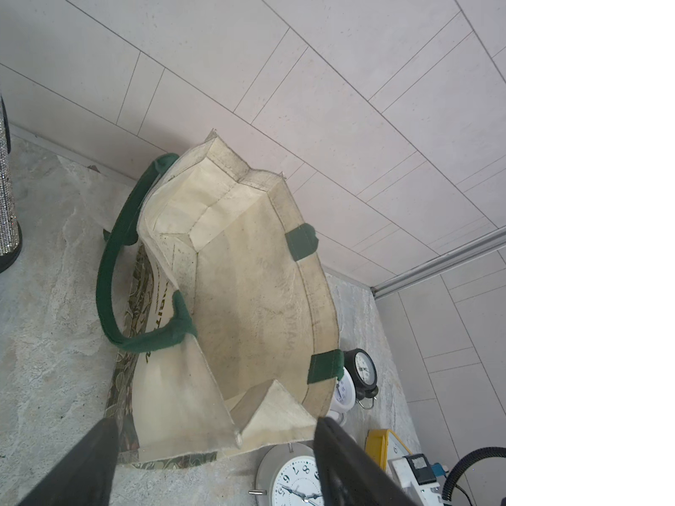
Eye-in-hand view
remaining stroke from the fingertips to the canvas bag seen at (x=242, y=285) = 305 mm
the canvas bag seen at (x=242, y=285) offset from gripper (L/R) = 32 mm to the right
